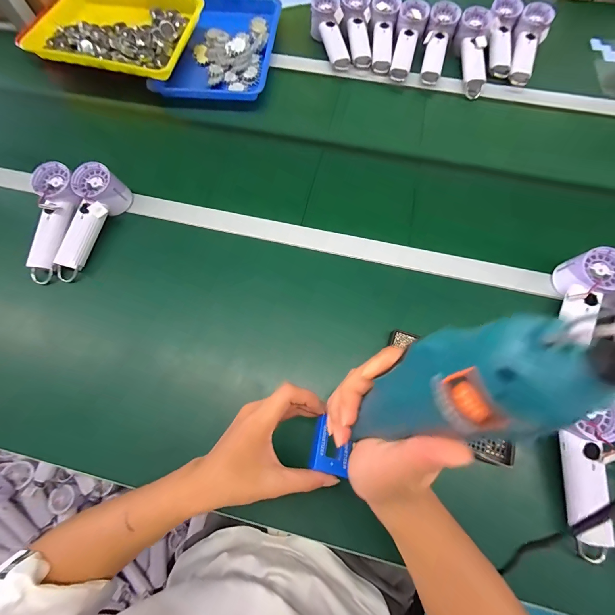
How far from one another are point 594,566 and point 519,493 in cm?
9.1

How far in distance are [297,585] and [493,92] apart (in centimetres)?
93.1

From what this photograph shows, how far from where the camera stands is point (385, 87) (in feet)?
2.029

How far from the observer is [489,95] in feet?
1.977

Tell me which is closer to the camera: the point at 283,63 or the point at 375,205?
the point at 375,205

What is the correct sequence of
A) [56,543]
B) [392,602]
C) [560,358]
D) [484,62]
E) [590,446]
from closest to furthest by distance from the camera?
[560,358] → [56,543] → [590,446] → [392,602] → [484,62]

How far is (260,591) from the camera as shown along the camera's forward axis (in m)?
0.341

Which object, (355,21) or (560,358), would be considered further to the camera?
(355,21)

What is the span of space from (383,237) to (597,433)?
1.284ft

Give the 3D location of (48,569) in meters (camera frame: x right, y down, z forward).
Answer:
(-0.250, 0.252, 0.277)

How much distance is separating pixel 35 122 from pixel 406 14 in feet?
4.291

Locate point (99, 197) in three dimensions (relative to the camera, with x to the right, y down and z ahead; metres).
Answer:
(-0.334, -0.176, 0.461)

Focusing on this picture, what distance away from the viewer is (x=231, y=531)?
1.414ft

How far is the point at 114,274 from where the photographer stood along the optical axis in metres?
0.524

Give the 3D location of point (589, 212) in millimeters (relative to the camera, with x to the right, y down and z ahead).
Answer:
(694, -233, 708)

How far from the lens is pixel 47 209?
463 mm

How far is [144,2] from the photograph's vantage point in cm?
60.6

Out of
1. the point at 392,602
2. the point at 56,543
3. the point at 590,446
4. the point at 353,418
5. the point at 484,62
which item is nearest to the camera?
the point at 353,418

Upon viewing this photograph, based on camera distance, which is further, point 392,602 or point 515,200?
point 515,200

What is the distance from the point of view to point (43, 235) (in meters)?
0.473

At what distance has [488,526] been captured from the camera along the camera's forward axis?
37.7 centimetres

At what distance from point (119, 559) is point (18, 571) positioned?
0.080 m

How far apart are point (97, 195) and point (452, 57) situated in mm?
776
